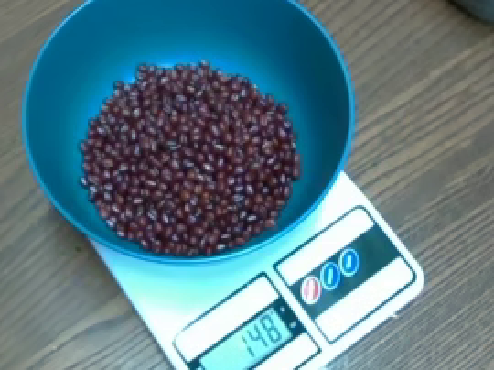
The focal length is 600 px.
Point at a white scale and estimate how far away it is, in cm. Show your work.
Location: (255, 317)
Opposite edges: (158, 342), (367, 200)
Size in pixels = sqrt((367 - 158)^2 + (342 - 200)^2) = 253 px
Actual size ≈ 15.2 cm
Depth = focal length * actual size / size in pixels = 600 * 15.2 / 253 = 36.0 cm
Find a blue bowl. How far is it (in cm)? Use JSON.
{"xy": [182, 15], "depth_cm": 35.1}
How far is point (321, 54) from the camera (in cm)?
31.7
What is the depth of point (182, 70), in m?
0.363
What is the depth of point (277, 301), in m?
0.345
